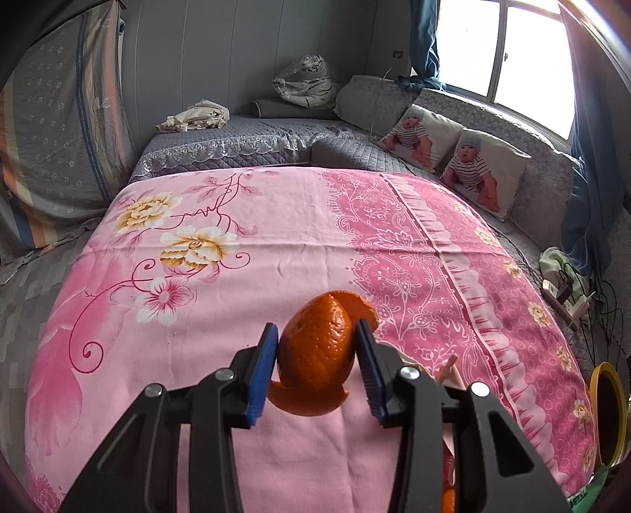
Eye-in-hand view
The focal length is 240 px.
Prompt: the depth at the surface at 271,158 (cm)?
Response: 116.9 centimeters.

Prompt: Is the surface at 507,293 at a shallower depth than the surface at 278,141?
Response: Yep.

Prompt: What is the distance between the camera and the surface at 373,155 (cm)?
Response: 104.5 centimeters.

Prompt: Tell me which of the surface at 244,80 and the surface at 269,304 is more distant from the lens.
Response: The surface at 244,80.

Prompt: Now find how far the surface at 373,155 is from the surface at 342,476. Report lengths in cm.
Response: 117.6 centimeters.

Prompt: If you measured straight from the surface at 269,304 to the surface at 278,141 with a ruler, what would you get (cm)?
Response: 117.9 centimeters.

